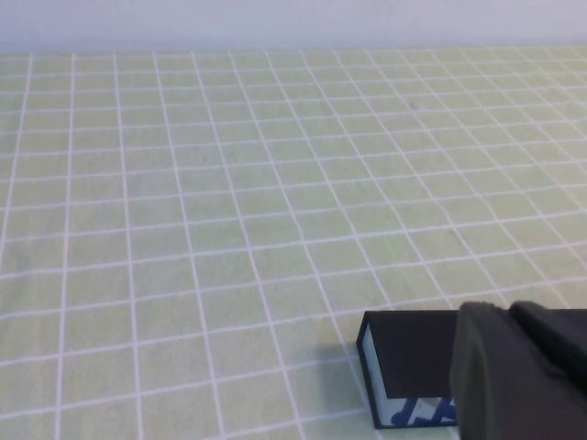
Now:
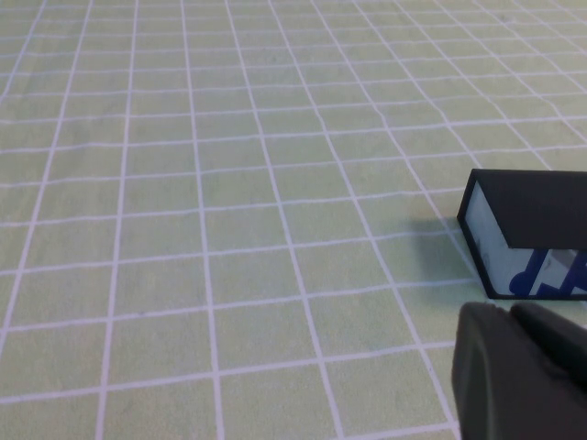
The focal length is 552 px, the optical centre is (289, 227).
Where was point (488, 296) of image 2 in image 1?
[375, 426]
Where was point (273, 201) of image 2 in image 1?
[200, 330]
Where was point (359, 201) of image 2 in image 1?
[275, 326]
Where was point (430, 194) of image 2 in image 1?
[336, 317]
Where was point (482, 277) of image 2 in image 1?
[372, 407]
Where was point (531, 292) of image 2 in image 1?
[408, 423]
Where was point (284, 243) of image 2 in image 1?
[208, 378]
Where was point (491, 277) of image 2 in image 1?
[378, 408]
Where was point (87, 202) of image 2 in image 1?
[31, 340]
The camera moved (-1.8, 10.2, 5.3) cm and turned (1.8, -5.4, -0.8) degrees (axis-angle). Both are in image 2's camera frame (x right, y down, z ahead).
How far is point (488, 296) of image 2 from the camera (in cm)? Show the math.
Match in image 1: (375, 426)
Lens distortion: small
Without the rotation = (375, 426) rotated by (-1.8, 5.4, 0.8) degrees = (428, 452)
Shift in y = 452 - 296 = 156 px
Pixels from centre = 452 - 227 = 225 px
Depth = (focal length · move down - pixels from centre · move ahead) / shift = (552 · 10.2 - 225 · 5.3) / 156 = (5630.4 - 1192.5) / 156 = 4437.9 / 156 = 28.4 cm
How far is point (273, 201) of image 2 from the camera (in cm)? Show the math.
Match in image 1: (200, 330)
Lens distortion: small
Without the rotation = (200, 330) rotated by (-1.8, 5.4, 0.8) degrees = (251, 346)
Shift in y = 346 - 201 = 145 px
Pixels from centre = 346 - 227 = 119 px
Depth = (focal length · move down - pixels from centre · move ahead) / shift = (552 · 10.2 - 119 · 5.3) / 145 = (5630.4 - 630.7) / 145 = 4999.7 / 145 = 34.5 cm
